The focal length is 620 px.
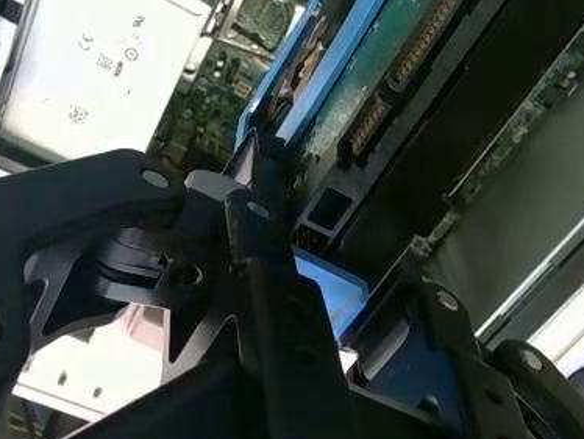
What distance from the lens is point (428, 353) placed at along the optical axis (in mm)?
109

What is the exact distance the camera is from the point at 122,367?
2.126 ft

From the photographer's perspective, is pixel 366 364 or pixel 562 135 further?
pixel 562 135

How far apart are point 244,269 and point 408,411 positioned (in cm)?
3.3

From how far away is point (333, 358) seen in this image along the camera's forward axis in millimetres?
84

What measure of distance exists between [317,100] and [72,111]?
220mm

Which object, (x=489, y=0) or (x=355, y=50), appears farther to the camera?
(x=355, y=50)

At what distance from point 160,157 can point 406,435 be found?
1.241 feet

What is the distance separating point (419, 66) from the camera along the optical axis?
11.5cm

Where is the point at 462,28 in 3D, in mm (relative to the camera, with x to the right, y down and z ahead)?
(30, -34, 110)

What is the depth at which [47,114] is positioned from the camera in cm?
32.9

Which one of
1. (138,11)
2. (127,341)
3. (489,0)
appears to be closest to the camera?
(489,0)

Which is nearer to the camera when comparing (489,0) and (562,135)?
(489,0)

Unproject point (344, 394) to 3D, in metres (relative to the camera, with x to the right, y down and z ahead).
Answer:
(0.007, 0.022, 0.079)

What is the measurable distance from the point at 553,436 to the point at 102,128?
0.284 metres

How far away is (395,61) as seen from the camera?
0.378 ft

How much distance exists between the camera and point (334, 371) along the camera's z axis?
8.2 cm

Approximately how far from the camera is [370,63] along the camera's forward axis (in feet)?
0.417

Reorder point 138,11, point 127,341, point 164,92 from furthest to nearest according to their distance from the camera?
point 127,341
point 164,92
point 138,11

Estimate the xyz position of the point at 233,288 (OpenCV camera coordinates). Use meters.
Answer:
(-0.009, 0.011, 0.096)

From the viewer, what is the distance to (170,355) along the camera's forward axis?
0.343ft

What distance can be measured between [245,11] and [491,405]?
386 mm
